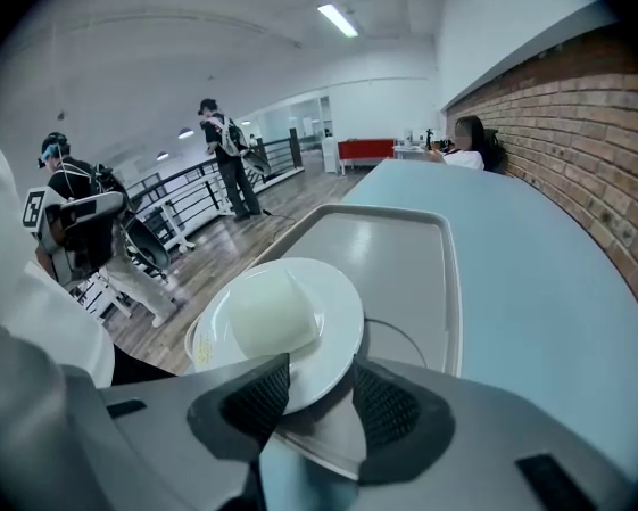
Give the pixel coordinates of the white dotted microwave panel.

I can't see the white dotted microwave panel here.

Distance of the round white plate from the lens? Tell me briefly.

I'd say 11.7 cm.

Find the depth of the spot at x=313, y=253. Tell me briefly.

Approximately 24.0 cm.

